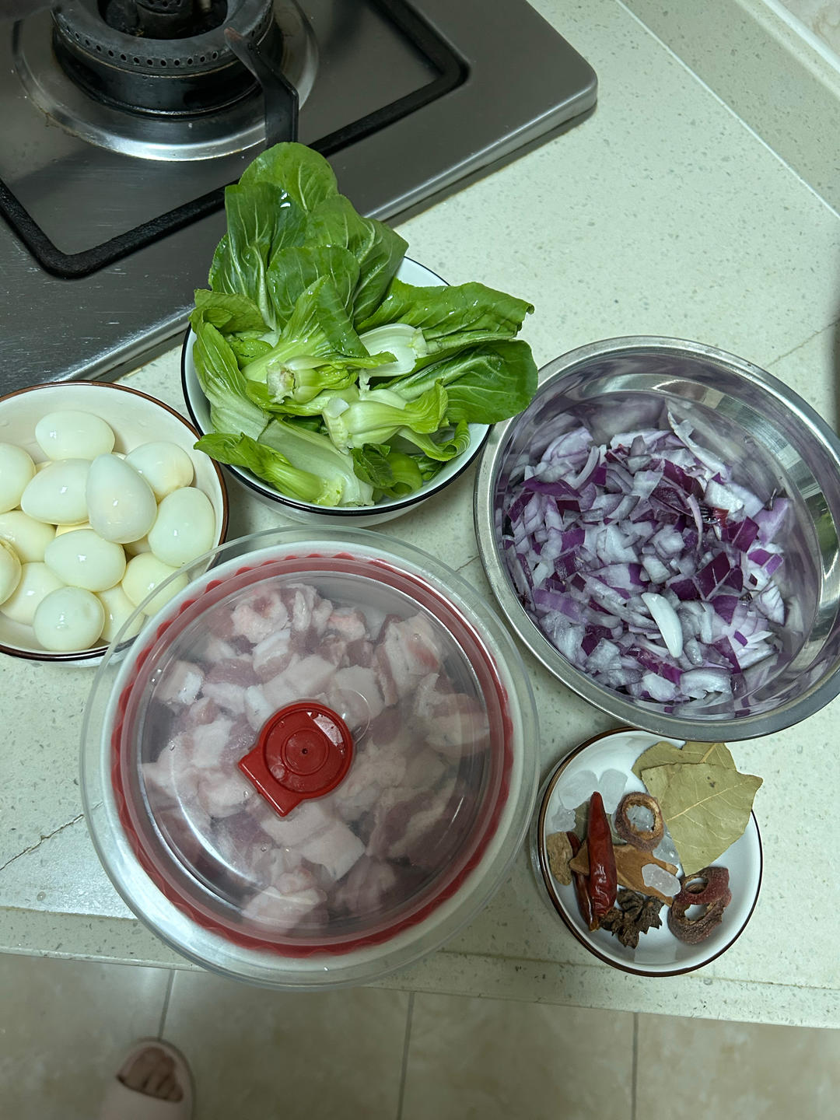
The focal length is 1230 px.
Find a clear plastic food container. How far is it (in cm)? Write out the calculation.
Pixel: (310, 758)
Opposite edges: (155, 929), (468, 587)
Apparent span = √((468 − 155)² + (929 − 587)²) = 464 px
Real span ≈ 23.2 cm
Distance = focal length × real span / apparent span = 1230 × 23.2 / 464 = 61.5 cm
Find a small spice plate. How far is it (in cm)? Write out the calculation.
Pixel: (662, 939)
Opposite edges: (564, 760), (709, 961)
Apparent span = √((709 − 564)² + (961 − 760)²) = 248 px
Real span ≈ 14.2 cm
Distance = focal length × real span / apparent span = 1230 × 14.2 / 248 = 70.4 cm
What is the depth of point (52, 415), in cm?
68.1
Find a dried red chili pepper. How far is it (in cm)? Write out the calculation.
Pixel: (600, 860)
Opposite edges: (596, 791), (597, 928)
Apparent span = √((597 − 596)² + (928 − 791)²) = 137 px
Real span ≈ 7.7 cm
Distance = focal length × real span / apparent span = 1230 × 7.7 / 137 = 69.1 cm
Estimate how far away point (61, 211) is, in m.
0.774
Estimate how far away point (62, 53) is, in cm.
80.6
